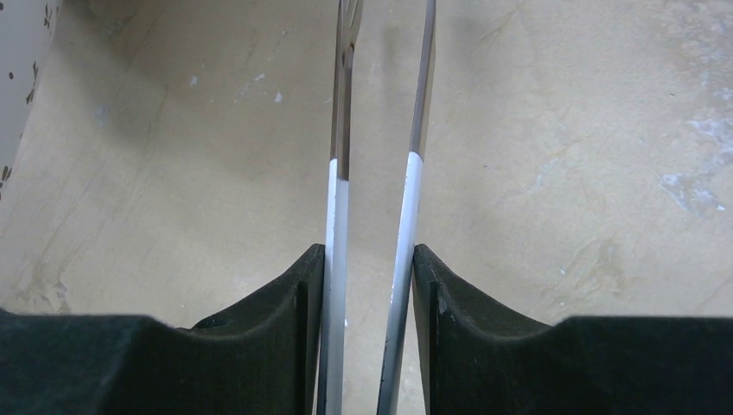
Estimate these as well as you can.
Q1. Depth of point (466, 36) from the viewer in inches?
A1. ~9.7in

Q2. Who's closer to the camera, point (639, 297) or point (109, 255)?
A2. point (639, 297)

Q3. From the camera's point of view, is point (4, 271) or point (570, 357) farther away?
A3. point (4, 271)

